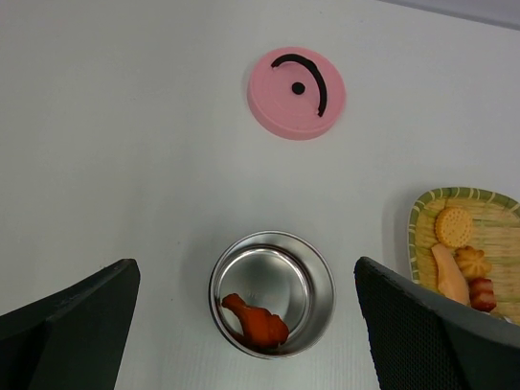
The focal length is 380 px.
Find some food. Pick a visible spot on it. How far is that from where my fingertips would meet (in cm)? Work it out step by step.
Where the fingertips would meet: pixel (243, 267), depth: about 14.9 cm
Food: pixel (454, 222), depth: about 43.2 cm
Ahead = object depth - fingertip depth = 43.2 - 14.9 = 28.3 cm
Right of the fingertips: about 24.7 cm
Down from the fingertips: about -1.5 cm
Total distance = sqrt(ahead^2 + right^2 + down^2) = sqrt(28.3^2 + 24.7^2 + (-1.5)^2) = 37.6 cm
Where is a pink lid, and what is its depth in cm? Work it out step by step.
Pixel: (295, 89)
Opposite edges: (253, 72), (338, 114)
Size in pixels = sqrt((338 - 253)^2 + (114 - 72)^2) = 95 px
True size: about 11.7 cm
Depth = focal length * true size / size in pixels = 380 * 11.7 / 95 = 46.8 cm
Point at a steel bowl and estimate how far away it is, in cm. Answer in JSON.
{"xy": [273, 268], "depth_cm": 40.2}
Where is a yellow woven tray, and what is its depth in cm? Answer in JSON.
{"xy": [508, 235], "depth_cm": 44.2}
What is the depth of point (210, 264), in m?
0.41
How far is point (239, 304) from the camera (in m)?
0.38
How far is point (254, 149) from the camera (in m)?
0.45
